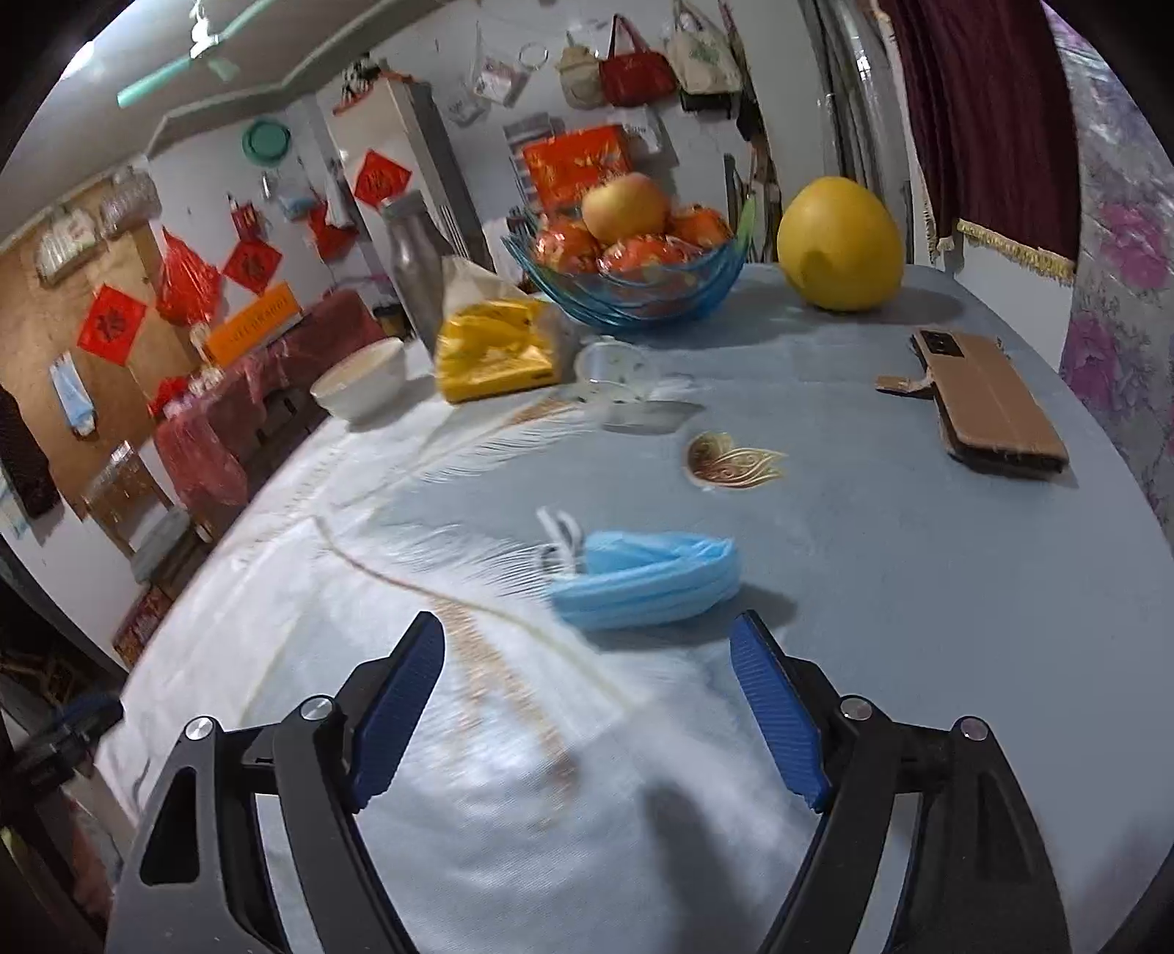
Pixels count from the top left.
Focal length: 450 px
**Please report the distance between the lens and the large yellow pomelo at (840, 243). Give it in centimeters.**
Roughly 28.0 cm from the viewpoint.

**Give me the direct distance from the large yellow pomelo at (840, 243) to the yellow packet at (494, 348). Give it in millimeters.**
That's roughly 306 mm.

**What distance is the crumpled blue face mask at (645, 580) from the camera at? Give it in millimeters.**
Approximately 150 mm.

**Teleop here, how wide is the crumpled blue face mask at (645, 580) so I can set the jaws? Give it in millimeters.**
I'd say 36 mm.

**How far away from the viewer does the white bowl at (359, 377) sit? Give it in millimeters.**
403 mm, roughly.

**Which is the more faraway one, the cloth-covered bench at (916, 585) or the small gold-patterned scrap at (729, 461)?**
The more distant is the small gold-patterned scrap.

